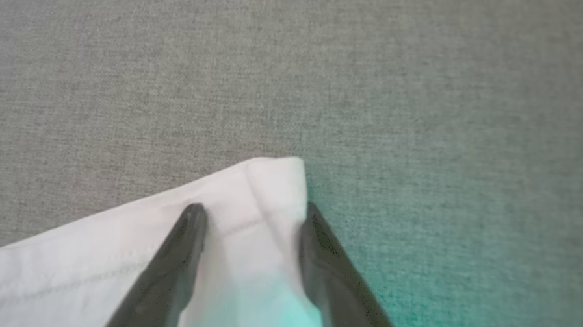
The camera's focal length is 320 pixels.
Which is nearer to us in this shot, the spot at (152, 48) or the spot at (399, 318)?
the spot at (399, 318)
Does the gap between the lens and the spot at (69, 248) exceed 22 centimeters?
no
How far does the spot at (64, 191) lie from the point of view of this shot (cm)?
around 9.4 centimeters
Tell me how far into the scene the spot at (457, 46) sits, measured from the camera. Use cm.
around 10.8 centimeters
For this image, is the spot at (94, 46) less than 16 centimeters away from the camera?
yes
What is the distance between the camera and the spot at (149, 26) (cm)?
around 11.2 centimeters
